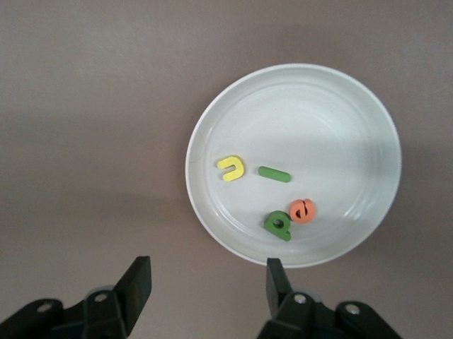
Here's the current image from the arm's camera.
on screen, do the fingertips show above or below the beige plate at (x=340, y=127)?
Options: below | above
below
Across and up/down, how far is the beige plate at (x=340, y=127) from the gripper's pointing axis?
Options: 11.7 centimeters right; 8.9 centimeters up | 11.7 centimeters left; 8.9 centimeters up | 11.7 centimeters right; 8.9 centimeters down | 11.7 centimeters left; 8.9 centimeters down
11.7 centimeters right; 8.9 centimeters up
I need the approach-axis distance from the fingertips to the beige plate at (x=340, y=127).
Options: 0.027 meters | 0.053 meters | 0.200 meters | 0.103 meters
0.103 meters
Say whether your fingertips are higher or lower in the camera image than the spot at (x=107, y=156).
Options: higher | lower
lower
